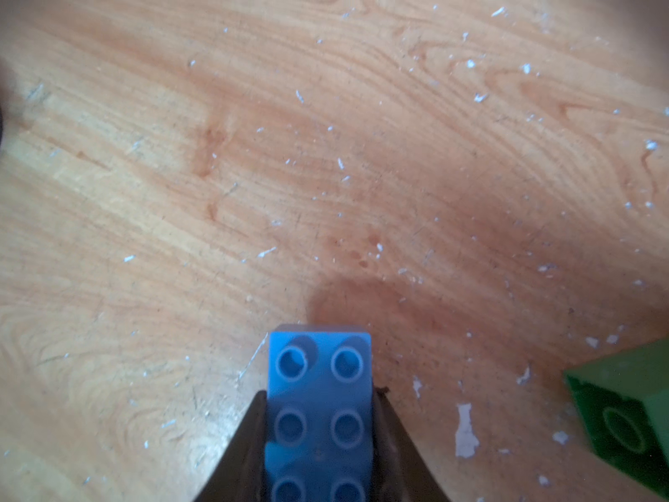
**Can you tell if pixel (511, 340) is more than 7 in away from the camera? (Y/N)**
N.

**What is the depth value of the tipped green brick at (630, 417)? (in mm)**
96

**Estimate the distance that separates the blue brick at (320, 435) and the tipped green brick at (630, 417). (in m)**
0.100

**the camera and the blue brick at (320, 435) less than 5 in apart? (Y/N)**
Y.

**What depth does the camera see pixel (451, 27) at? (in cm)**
13.8

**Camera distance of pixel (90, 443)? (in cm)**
11.3

